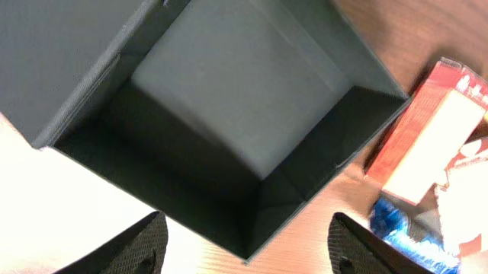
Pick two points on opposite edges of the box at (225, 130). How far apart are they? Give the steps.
Real span ≈ 25.1 cm
Edge pixels: (19, 130), (381, 130)
Apparent span = 381 - 19 = 362 px
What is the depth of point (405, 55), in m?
0.27
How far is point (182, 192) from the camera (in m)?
0.24
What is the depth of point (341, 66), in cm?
24.8
